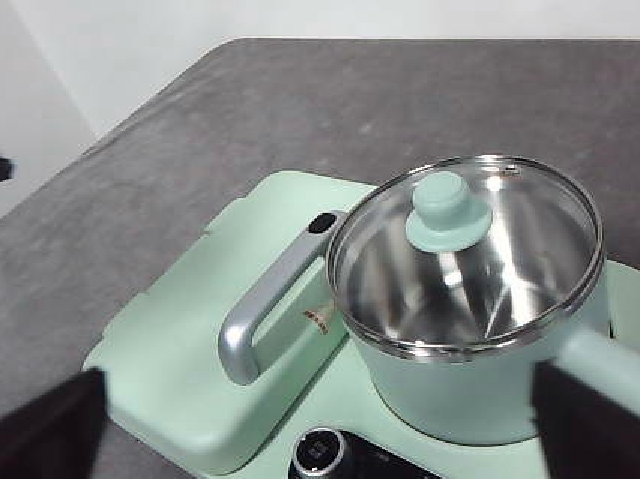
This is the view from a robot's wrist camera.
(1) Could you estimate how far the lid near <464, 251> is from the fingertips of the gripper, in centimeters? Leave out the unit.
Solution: 25.4
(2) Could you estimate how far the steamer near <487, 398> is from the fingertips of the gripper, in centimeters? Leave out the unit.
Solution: 25.8
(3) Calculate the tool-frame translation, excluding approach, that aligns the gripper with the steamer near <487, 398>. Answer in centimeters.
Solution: 8.8 right / 14.3 down
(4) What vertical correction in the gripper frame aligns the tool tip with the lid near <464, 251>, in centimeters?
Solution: 7.3 down
